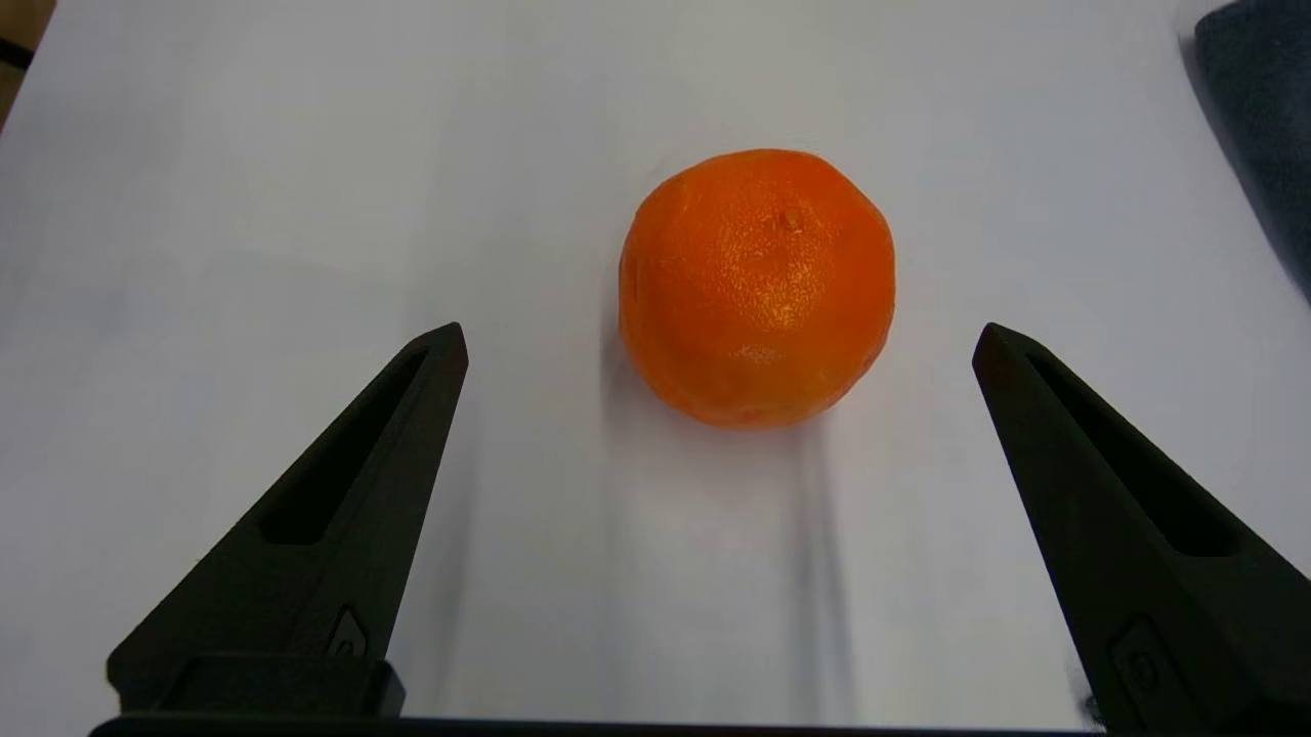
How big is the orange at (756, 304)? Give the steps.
Real size ~ 7.3 cm
Endpoints: (756, 149), (756, 428)
Size in the image = 428 - 149 = 279 px
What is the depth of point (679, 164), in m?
0.257
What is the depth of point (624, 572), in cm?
19.4
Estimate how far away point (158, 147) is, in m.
0.250
